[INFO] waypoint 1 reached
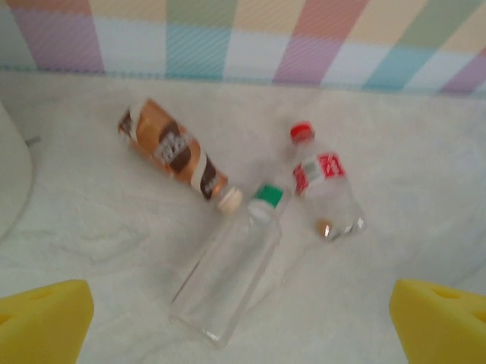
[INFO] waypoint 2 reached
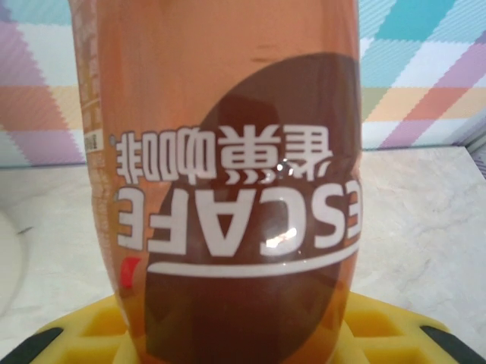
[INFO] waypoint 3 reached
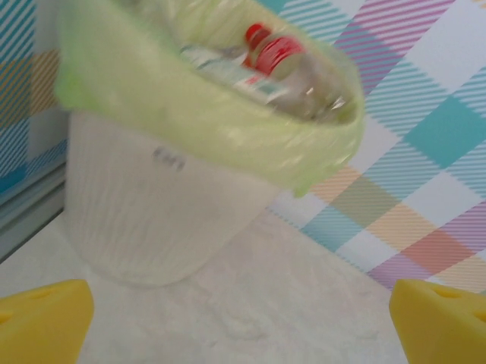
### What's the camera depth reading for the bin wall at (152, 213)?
Approx. 25.8 cm.

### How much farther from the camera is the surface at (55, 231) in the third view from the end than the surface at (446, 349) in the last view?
24.7 cm.

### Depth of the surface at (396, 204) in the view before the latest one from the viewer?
Approx. 58.9 cm.

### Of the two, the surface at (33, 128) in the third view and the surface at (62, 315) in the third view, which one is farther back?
The surface at (33, 128) in the third view.

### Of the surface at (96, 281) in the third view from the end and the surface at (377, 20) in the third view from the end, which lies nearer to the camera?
The surface at (96, 281) in the third view from the end.

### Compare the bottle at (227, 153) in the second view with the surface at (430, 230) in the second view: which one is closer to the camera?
The bottle at (227, 153) in the second view.

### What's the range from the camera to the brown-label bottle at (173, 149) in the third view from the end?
Approx. 32.9 cm.

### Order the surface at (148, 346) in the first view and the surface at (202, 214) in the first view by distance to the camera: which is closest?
The surface at (148, 346) in the first view.

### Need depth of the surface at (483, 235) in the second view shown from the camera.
Approx. 58.6 cm.

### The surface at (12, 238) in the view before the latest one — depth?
Approx. 41.2 cm.

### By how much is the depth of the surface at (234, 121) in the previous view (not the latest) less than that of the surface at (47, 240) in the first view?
25.9 cm.

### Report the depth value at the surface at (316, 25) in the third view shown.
Approx. 41.3 cm.

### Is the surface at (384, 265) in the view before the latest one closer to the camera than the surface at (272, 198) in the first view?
No.

